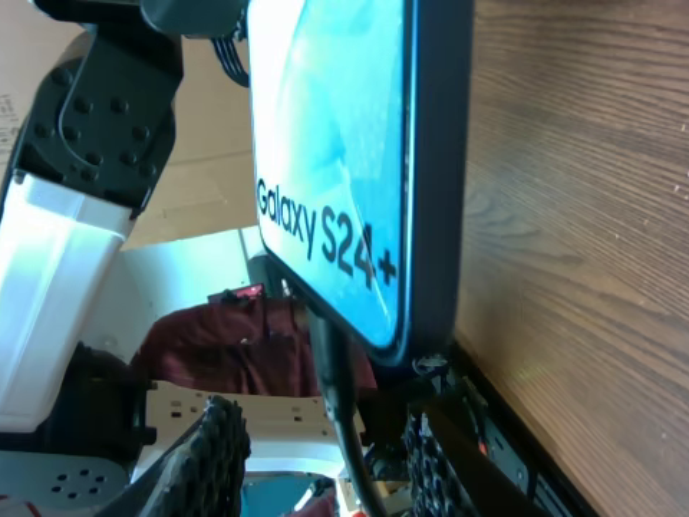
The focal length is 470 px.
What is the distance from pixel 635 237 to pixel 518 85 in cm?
14.2

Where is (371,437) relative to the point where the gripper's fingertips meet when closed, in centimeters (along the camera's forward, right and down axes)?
(32.2, 2.5, 12.5)

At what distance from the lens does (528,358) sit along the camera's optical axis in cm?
41.2

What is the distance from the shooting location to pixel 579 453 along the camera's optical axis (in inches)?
14.57

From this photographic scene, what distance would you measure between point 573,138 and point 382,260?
0.296 metres

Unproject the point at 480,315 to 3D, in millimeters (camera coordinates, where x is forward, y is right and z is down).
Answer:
(486, 140, 59)

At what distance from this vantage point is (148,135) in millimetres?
201

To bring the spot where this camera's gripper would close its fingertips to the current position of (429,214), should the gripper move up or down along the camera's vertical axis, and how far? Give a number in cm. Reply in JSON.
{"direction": "up", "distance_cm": 3.9}

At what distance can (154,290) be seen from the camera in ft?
11.567

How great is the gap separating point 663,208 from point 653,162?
0.025 meters

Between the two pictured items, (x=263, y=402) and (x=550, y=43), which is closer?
(x=550, y=43)

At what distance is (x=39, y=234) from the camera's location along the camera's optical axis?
22.0 cm

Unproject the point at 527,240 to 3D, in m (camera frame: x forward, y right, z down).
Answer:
(0.377, 0.147, -0.014)

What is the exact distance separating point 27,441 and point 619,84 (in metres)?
0.409

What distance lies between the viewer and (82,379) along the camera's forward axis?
0.328 metres

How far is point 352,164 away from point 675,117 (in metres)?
0.244

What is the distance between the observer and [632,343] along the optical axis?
293 mm

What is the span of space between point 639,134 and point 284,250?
247mm

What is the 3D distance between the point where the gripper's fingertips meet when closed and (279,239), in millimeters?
40

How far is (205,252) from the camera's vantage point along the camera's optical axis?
11.614 ft

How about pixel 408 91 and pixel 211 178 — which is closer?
pixel 408 91

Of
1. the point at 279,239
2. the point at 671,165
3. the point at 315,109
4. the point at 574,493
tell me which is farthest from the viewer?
the point at 574,493

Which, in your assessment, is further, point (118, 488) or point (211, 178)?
point (211, 178)

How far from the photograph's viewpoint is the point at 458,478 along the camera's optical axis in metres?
0.065

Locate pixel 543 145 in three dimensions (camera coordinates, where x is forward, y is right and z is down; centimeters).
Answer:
(33.4, 14.2, -8.1)

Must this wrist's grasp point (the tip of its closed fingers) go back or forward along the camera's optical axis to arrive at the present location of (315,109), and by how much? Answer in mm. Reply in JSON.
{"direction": "back", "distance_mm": 23}

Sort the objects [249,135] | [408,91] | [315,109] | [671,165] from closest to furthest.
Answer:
1. [408,91]
2. [315,109]
3. [671,165]
4. [249,135]
